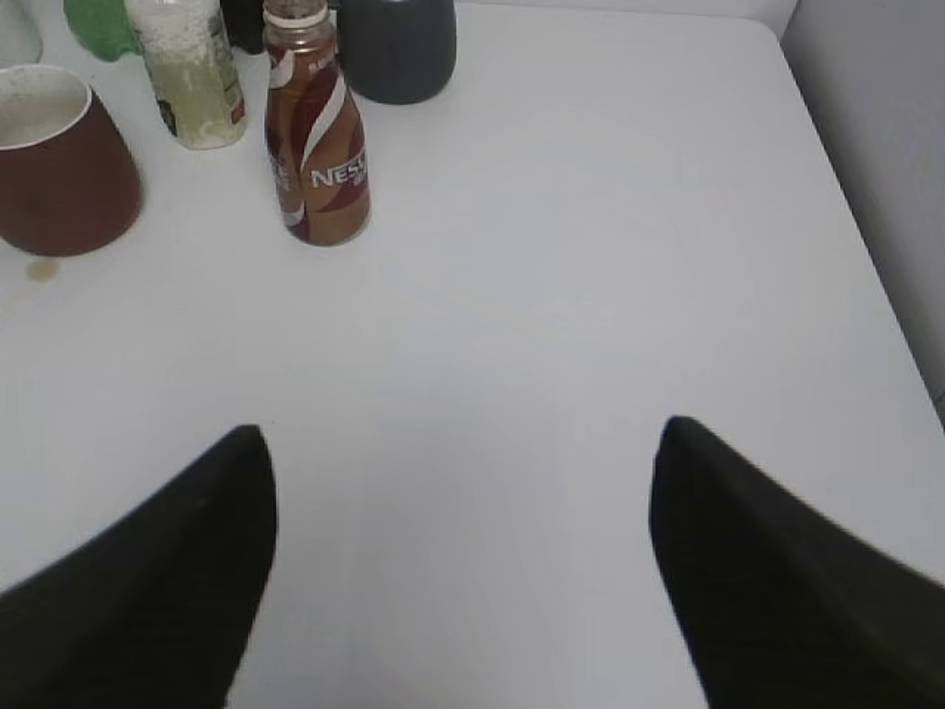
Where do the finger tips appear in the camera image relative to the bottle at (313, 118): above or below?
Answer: Below.
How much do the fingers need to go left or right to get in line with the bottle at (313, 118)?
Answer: Left 8 centimeters.
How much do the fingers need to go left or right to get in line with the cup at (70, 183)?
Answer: Left 21 centimeters.
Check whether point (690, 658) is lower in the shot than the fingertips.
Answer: Yes.
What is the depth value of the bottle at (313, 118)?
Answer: Approx. 39 centimeters.
